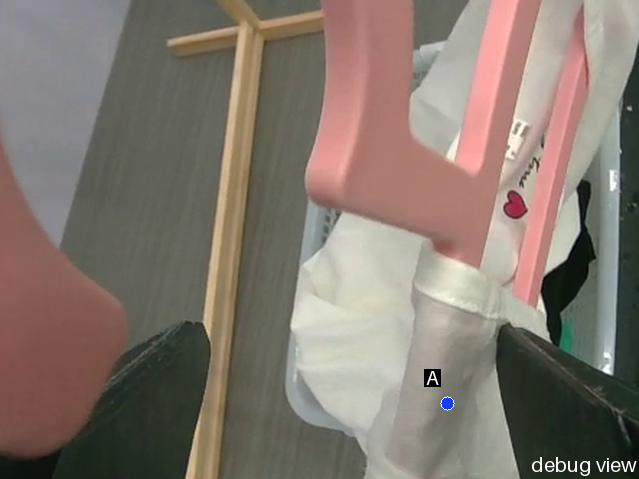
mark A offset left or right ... 23 mm to the right.
